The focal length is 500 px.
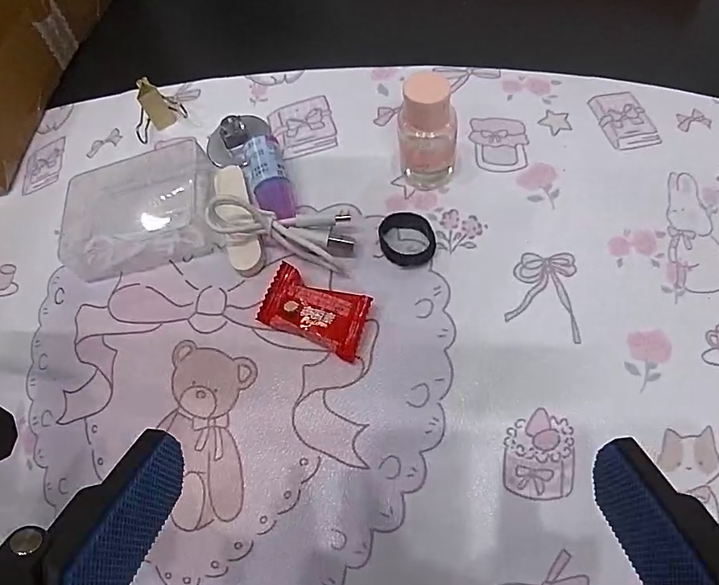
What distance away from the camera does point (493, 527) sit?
0.18 meters

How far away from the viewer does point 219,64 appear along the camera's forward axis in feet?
0.99

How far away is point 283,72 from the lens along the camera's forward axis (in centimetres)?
28.8

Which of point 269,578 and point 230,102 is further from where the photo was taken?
point 230,102

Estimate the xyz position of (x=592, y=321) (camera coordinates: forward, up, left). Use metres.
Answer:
(0.207, -0.013, -0.106)

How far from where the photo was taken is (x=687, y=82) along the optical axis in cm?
25.4

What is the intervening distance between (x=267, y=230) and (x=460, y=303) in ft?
0.31

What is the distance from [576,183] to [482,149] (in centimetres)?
5.2

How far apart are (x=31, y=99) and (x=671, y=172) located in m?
0.43

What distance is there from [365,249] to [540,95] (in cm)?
14.0

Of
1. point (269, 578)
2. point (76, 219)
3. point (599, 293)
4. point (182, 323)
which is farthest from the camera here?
point (76, 219)

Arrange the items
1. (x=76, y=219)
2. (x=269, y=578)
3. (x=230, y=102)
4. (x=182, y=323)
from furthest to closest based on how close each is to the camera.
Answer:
(x=230, y=102) > (x=76, y=219) > (x=182, y=323) > (x=269, y=578)

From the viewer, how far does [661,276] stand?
0.689 feet

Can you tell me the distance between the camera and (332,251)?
230 millimetres

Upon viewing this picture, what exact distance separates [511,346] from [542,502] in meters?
0.07

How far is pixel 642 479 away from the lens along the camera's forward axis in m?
0.09

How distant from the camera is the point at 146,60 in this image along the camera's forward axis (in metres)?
0.32

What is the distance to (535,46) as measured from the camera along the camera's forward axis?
275 mm

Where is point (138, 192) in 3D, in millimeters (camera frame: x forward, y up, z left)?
(256, 56, 125)

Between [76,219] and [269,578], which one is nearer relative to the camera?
[269,578]

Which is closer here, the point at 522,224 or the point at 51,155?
the point at 522,224

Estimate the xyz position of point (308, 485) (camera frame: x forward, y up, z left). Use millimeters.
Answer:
(197, -81, 22)

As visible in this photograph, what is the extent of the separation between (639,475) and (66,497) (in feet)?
0.82
